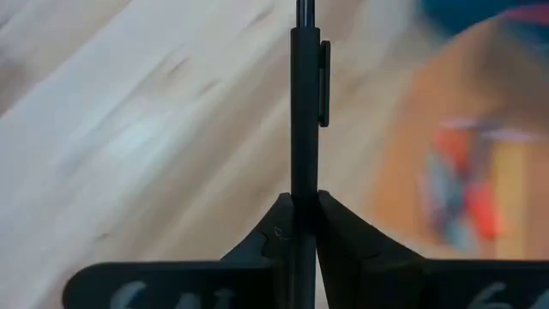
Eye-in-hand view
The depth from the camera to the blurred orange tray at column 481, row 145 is 27.3 centimetres.
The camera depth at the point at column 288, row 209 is 8.9 centimetres.
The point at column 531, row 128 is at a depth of 29.1 centimetres.
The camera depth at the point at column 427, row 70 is 25.9 centimetres.
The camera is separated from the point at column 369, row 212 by 23.9 centimetres.
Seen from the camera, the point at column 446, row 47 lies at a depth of 26.5 centimetres.
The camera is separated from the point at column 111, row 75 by 18.9 centimetres.
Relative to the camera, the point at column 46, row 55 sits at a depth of 17.9 centimetres.
